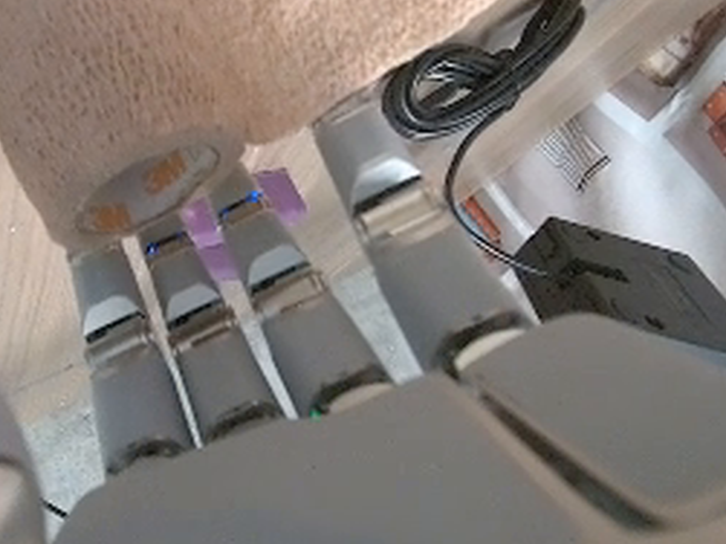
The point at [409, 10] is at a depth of 164 mm.
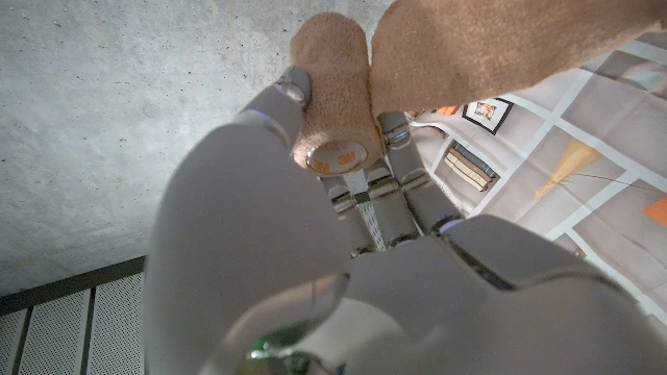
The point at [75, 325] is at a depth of 986 mm.
